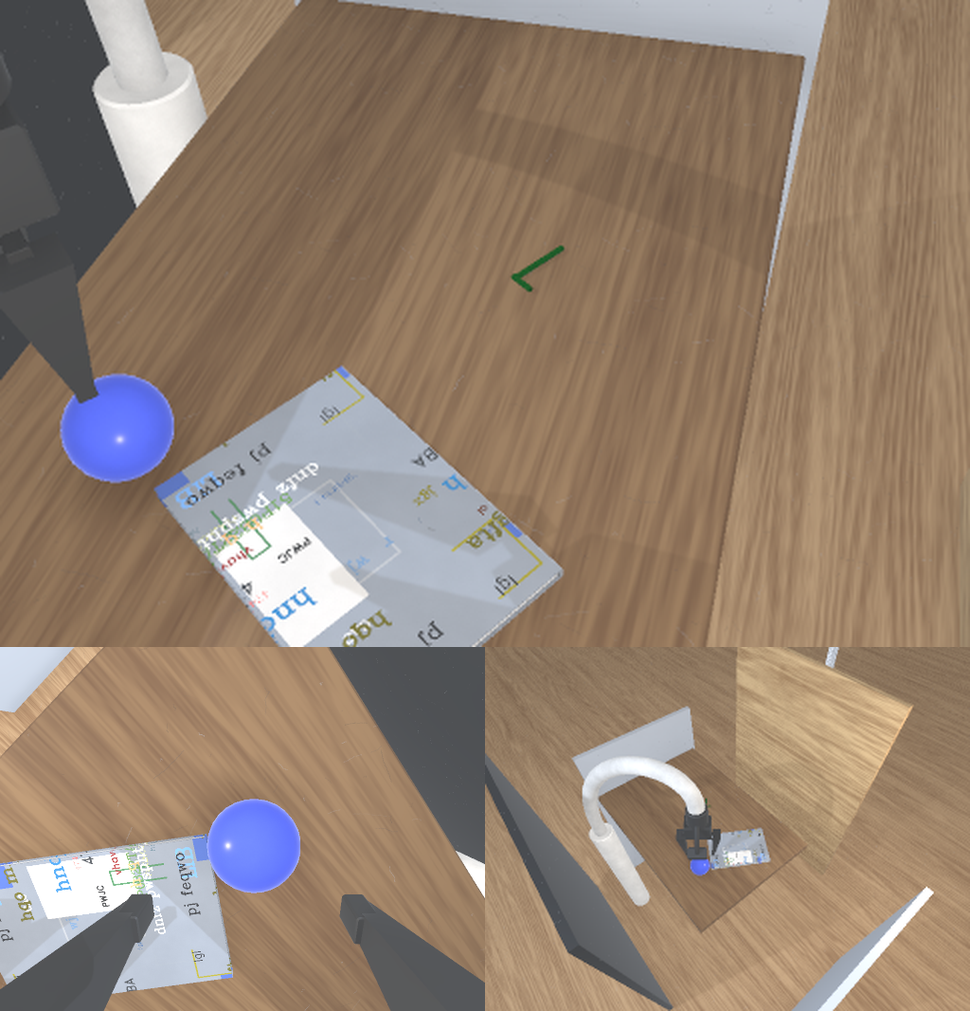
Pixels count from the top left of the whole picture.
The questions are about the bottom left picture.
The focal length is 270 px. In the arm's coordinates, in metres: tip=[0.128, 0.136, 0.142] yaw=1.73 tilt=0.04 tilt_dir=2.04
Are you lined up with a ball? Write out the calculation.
Ball: at (254, 845)
Going straight down, the gripper lands at: (242, 850)
Offset right in the image ≈ 0.007 m
Offset up in the image ≈ 0.003 m
Image right, in the arm's axes = (cos(yaw), sin(yaw)) = (cos(1.73), sin(1.73)) = (-0.159, 0.987)
Image up, in the arm's axes = (-sin(yaw), cos(yaw)) = (-0.987, -0.159)
Move = offset right * image right + offset up * image up = 0.007 * (-0.159, 0.987) + 0.003 * (-0.987, -0.159) = (-0.004, 0.006) m
Target = tip + move = (0.128, 0.136) + (-0.004, 0.006) = (0.124, 0.142) m
Distance to move = sqrt((-0.004)^2 + 0.006^2) = 0.007 m
Lined up (within 0.02 m)? 0.007 < 0.02, so yes
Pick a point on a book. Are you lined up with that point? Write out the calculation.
Book: at (101, 883)
Going straight down, the gripper lands at: (242, 850)
Offset right in the image ≈ -0.118 m
Offset up in the image ≈ -0.049 m
Image right, in the arm's axes = (cos(yaw), sin(yaw)) = (cos(1.73), sin(1.73)) = (-0.159, 0.987)
Image up, in the arm's axes = (-sin(yaw), cos(yaw)) = (-0.987, -0.159)
Move = offset right * image right + offset up * image up = -0.118 * (-0.159, 0.987) + (-0.049) * (-0.987, -0.159) = (0.067, -0.109) m
Target = tip + move = (0.128, 0.136) + (0.067, -0.109) = (0.195, 0.027) m
Distance to move = sqrt(0.067^2 + (-0.109)^2) = 0.128 m
Lined up (within 0.02 m)? 0.128 >= 0.02, so no
